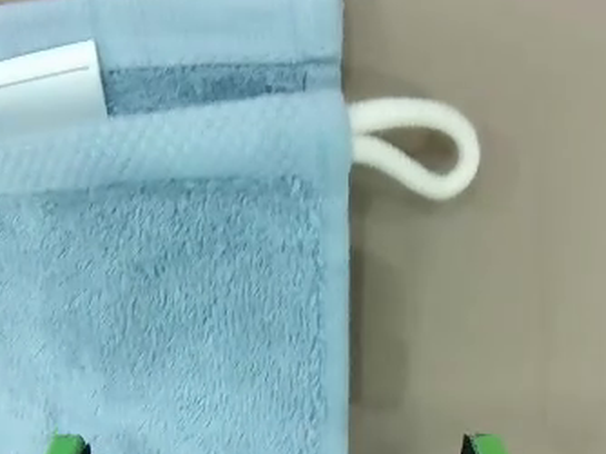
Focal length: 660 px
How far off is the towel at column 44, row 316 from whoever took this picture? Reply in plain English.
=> From the viewpoint of this photo, the towel at column 44, row 316 is 6.2 inches away.
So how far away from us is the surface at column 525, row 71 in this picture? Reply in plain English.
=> The camera is separated from the surface at column 525, row 71 by 5.4 inches.
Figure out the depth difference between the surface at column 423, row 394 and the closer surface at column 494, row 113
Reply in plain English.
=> Along the viewing axis, the surface at column 423, row 394 lies beyond the surface at column 494, row 113 by 1.0 inches.
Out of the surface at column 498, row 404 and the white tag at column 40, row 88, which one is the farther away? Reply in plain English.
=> Of the surface at column 498, row 404 and the white tag at column 40, row 88, the more remote from the camera is the surface at column 498, row 404.
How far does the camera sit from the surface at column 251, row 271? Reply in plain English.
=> In camera coordinates, the surface at column 251, row 271 has a depth of 5.8 inches.
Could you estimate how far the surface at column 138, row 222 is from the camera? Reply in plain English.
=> The distance from the camera to the surface at column 138, row 222 comes out to 5.7 inches.
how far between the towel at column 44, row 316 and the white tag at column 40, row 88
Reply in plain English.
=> distance from the towel at column 44, row 316 to the white tag at column 40, row 88 is roughly 2.3 inches
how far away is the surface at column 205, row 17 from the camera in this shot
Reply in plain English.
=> The surface at column 205, row 17 appears at a camera distance of 5.3 inches.
